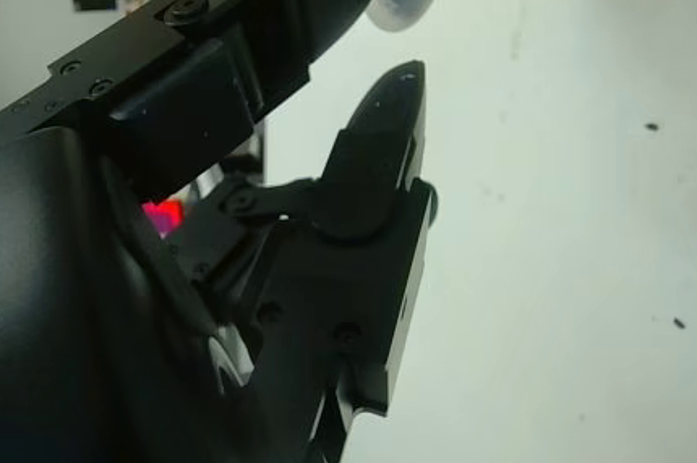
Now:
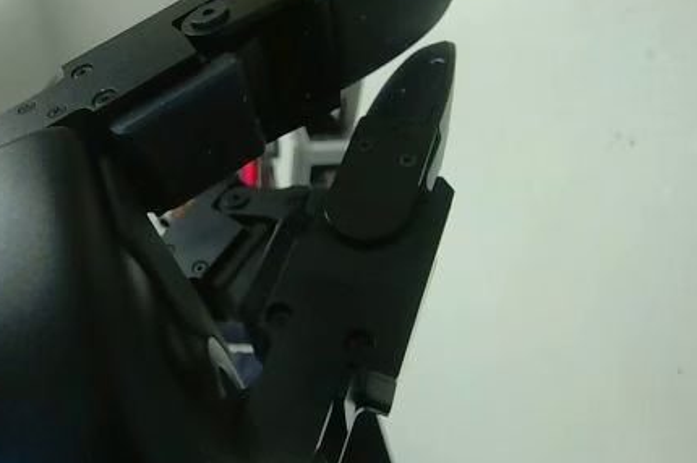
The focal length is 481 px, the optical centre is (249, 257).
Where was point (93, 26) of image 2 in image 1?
[2, 90]
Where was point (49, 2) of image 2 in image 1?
out of view
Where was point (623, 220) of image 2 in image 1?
[506, 269]
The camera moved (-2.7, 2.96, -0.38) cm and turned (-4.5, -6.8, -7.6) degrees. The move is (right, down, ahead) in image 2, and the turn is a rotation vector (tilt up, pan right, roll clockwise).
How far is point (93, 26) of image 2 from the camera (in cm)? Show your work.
In image 1: (2, 90)
Lens distortion: small
With the camera's turn undone = (2, 90) rotated by (4.5, 6.8, 7.6) degrees = (89, 29)
Disparity in x = 89 - 93 = -4 px, too small to triangulate
Depth ≈ 435.4 cm
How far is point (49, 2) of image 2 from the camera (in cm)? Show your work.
In image 1: out of view, so can't triangulate
Depth ≈ 430.5 cm
